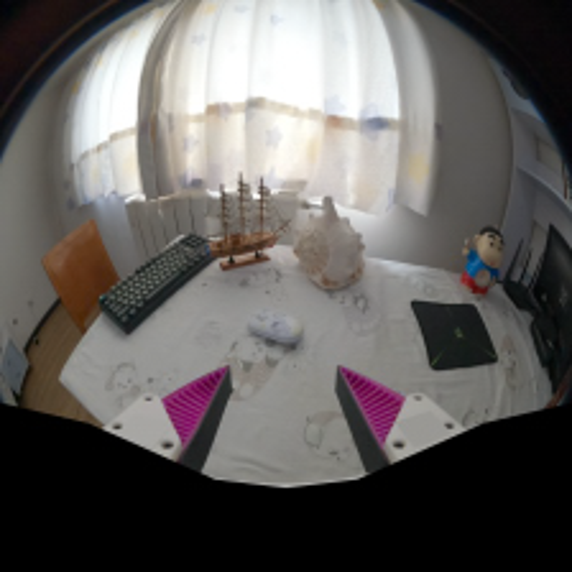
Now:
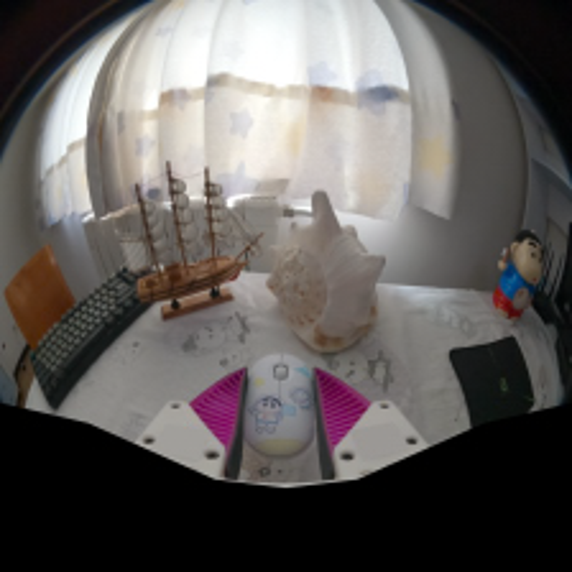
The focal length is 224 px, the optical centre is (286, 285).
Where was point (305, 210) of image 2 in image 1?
[317, 204]
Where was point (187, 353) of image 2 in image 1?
[243, 287]
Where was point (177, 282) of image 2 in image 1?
[237, 245]
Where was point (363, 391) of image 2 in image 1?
[348, 312]
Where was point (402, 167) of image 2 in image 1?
[387, 177]
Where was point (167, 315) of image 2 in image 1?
[225, 267]
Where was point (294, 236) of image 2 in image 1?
[311, 221]
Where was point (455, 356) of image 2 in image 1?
[416, 305]
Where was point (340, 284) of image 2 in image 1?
[337, 248]
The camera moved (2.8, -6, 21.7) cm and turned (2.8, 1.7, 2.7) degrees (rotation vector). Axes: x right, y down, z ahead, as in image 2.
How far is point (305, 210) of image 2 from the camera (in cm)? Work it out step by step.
Same point in image 1: (317, 204)
Lens distortion: small
Corrected for the turn = (317, 204) rotated by (-2.8, -1.7, -2.7) degrees = (306, 215)
Shift in y = 215 - 210 = 5 px, too small to triangulate
Estimated depth ~ 56.4 cm
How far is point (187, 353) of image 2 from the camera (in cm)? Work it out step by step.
Same point in image 1: (243, 287)
Lens distortion: too large to triangulate
Estimated depth ~ 28.5 cm
